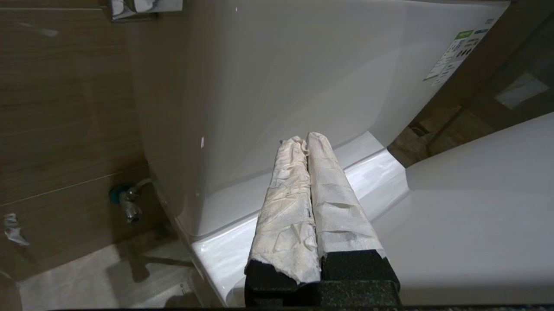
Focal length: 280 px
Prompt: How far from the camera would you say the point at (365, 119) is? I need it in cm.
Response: 34.9 cm

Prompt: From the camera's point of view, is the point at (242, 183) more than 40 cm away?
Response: no

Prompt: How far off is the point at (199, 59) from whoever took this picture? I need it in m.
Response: 0.174 m

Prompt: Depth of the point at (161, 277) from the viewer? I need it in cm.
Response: 68.4 cm

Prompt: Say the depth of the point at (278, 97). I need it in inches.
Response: 8.3 in

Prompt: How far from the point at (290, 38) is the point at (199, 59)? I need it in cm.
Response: 5.8 cm

